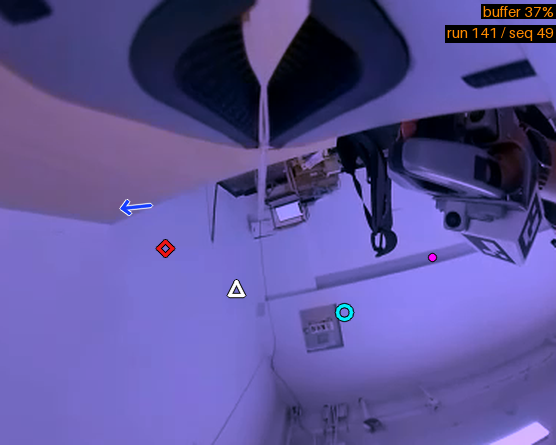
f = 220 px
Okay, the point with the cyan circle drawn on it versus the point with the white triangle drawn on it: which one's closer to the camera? The point with the white triangle drawn on it
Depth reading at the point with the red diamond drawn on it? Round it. 4 ft
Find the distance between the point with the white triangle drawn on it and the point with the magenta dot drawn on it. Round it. 8 ft
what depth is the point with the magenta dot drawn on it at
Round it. 8 ft
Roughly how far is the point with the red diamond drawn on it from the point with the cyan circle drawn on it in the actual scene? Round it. 7 ft
